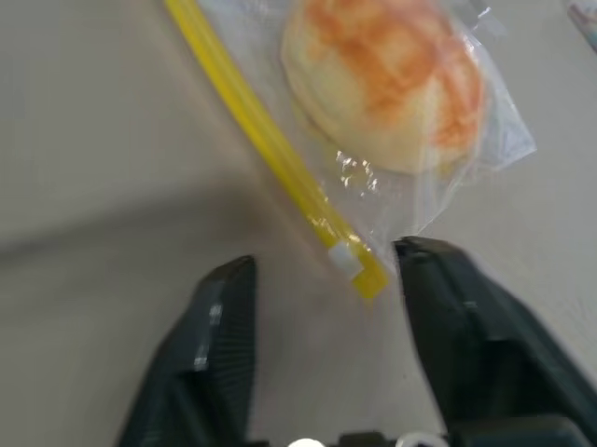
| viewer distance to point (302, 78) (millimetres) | 121 |
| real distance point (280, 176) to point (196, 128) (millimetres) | 31 |
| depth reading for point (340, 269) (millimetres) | 116 |
